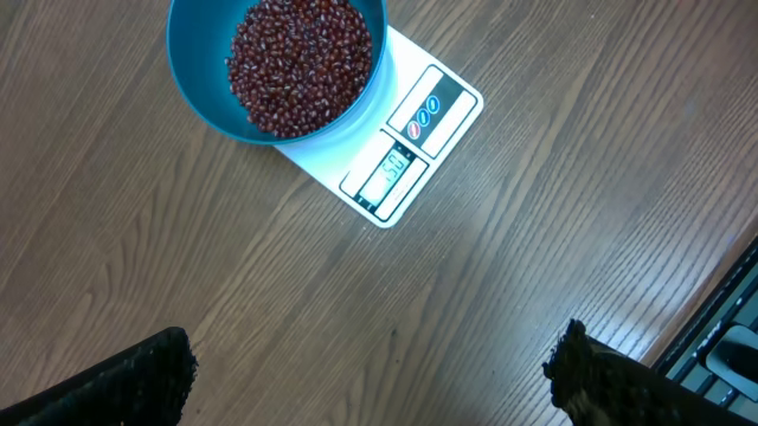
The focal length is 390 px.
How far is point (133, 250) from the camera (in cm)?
40.2
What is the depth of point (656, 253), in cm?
34.3
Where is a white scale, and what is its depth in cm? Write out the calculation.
Location: (374, 159)
Edge pixels: (331, 191), (434, 58)
Span in pixels = √((434 - 331)² + (191 - 58)²) = 168 px
Real span ≈ 15.2 cm
Depth = focal length × real span / span in pixels = 390 × 15.2 / 168 = 35.3 cm
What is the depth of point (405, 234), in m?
0.369
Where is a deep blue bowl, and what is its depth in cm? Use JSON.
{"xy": [204, 19], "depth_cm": 31.2}
